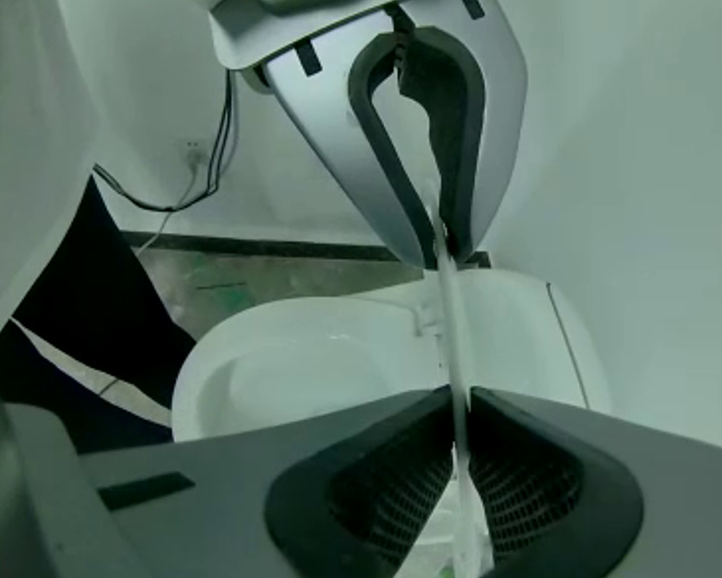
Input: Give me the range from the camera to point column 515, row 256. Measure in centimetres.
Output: 89 cm
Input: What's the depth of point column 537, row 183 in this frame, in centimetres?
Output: 74 cm
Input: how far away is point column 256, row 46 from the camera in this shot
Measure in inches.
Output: 4 in
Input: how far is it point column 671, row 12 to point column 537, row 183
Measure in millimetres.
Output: 576 mm
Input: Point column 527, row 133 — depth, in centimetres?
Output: 60 cm
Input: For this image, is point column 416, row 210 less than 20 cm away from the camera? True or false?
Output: true
